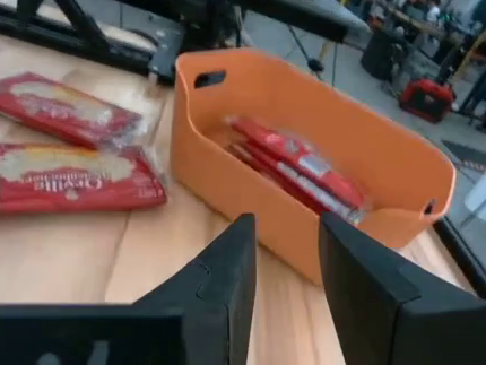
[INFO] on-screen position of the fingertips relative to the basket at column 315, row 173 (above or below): below
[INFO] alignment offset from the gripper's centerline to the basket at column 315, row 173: 5 centimeters to the right, 9 centimeters down
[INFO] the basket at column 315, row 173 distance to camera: 37 centimeters
